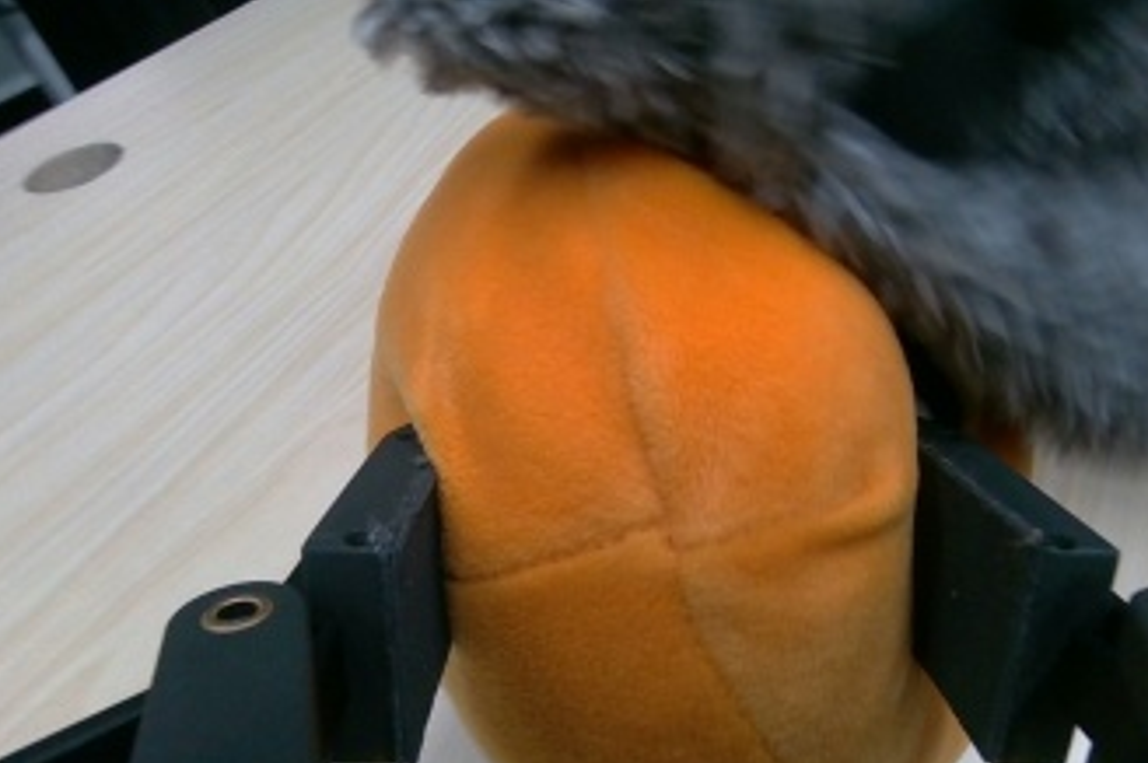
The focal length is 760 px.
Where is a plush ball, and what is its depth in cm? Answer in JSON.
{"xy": [666, 505], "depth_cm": 7.5}
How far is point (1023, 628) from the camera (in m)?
0.069
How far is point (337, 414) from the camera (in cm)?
24.3
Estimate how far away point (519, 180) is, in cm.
8.7
